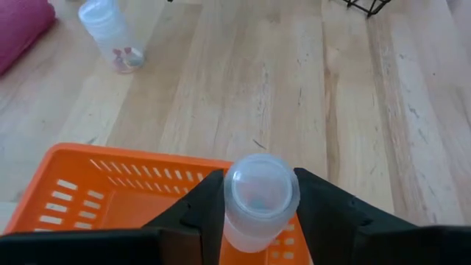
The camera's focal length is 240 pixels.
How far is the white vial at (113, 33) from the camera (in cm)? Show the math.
Actual size ≈ 3.0 cm
Endpoints: (97, 43), (127, 25)
Size in pixels = √((127 − 97)² + (43 − 25)²) = 35 px
Depth = focal length × actual size / size in pixels = 240 × 3.0 / 35 = 20.6 cm
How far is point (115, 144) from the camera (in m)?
0.208
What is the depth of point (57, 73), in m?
0.248
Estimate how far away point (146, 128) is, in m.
0.214
